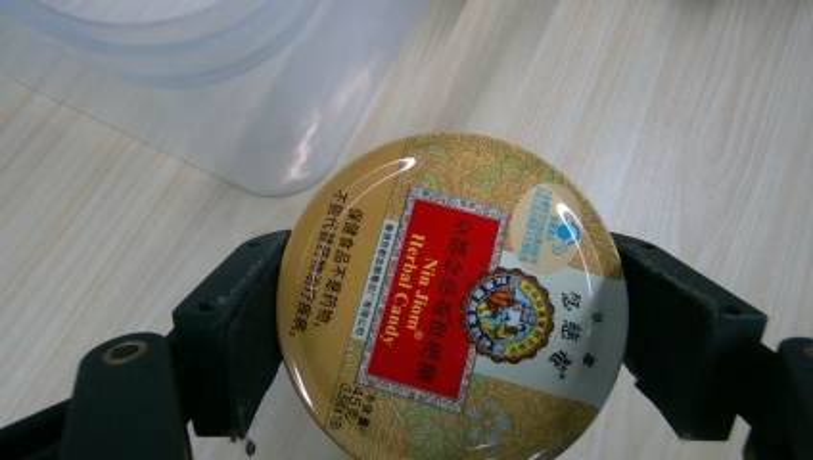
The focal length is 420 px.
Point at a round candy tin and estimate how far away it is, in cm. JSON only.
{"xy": [453, 294], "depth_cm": 7.6}
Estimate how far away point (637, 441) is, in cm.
16.3
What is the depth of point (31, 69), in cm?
19.4
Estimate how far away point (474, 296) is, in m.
0.076
